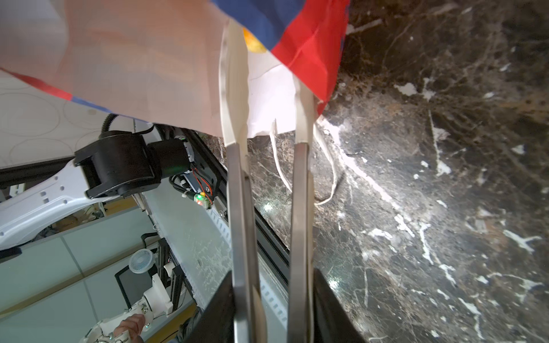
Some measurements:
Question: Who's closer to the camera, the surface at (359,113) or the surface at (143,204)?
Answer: the surface at (359,113)

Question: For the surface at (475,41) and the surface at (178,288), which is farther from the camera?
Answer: the surface at (178,288)

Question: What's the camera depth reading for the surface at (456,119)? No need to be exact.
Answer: roughly 5 inches

